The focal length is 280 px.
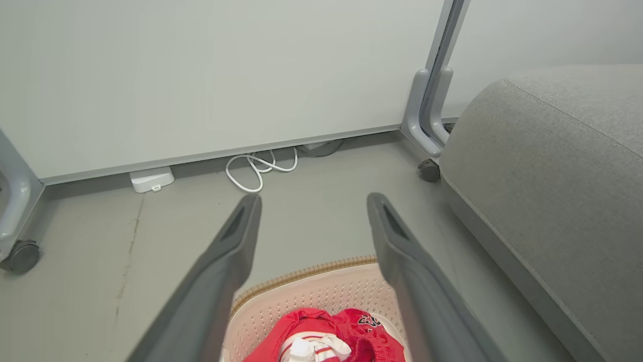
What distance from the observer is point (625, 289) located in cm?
30.7

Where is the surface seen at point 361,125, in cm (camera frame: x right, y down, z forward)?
(11.4, -15.7, 79.6)

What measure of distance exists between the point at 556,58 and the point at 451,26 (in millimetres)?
455

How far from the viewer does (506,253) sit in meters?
0.481

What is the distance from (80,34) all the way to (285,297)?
1.833ft

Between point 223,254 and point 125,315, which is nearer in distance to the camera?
point 223,254

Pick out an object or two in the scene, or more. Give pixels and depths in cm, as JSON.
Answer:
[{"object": "basket", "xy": [323, 288], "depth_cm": 41.0}, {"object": "seat", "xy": [576, 156], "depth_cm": 35.7}, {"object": "clothing", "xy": [329, 359], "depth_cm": 34.1}]

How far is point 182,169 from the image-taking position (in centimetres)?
76.2

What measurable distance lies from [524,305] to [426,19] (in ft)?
2.118

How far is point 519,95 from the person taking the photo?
0.445m

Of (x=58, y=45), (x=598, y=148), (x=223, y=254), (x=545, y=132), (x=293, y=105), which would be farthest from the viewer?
(x=293, y=105)

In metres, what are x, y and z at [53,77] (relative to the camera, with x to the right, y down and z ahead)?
(-0.489, -0.188, 0.489)

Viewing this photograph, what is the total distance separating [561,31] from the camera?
2.575 feet

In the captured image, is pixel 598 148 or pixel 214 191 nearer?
pixel 598 148

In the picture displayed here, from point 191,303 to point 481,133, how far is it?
0.549 meters

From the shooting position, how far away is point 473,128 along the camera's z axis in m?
0.515

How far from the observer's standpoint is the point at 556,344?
1.510 ft

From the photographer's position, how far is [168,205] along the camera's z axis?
66.5cm
